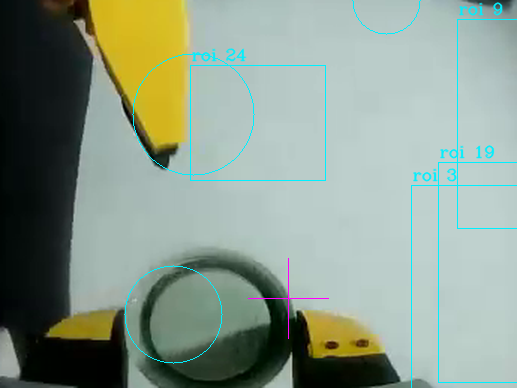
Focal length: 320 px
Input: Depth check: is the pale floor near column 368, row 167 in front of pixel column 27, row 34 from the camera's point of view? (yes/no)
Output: no
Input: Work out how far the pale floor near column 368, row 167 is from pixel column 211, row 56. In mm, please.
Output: Pixel column 211, row 56 lies at a distance from the pale floor near column 368, row 167 of about 467 millimeters.
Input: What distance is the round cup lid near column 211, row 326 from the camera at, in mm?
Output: The camera is separated from the round cup lid near column 211, row 326 by 105 millimeters.
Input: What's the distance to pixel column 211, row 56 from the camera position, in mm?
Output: From the viewpoint of this photo, pixel column 211, row 56 is 740 millimeters away.
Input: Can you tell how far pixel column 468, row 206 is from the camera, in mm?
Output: Pixel column 468, row 206 appears at a camera distance of 656 millimeters.
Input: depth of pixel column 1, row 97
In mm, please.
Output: The camera sees pixel column 1, row 97 at a depth of 366 millimeters.
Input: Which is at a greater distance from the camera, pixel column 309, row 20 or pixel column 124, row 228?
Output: Between pixel column 309, row 20 and pixel column 124, row 228, the one lying at greater depth is pixel column 309, row 20.
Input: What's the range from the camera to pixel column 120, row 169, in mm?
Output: The z-distance from the camera to pixel column 120, row 169 is 656 millimeters.
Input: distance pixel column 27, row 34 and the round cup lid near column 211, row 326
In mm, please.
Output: The round cup lid near column 211, row 326 lies at a distance from pixel column 27, row 34 of about 624 millimeters.
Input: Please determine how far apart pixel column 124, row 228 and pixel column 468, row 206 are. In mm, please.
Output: Straight-line distance, pixel column 124, row 228 to pixel column 468, row 206: 802 millimeters.
